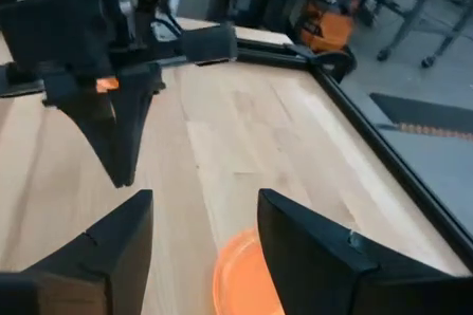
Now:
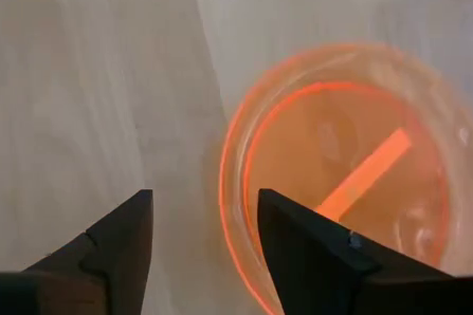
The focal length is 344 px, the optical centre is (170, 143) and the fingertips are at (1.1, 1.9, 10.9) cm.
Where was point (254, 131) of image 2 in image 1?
[231, 267]
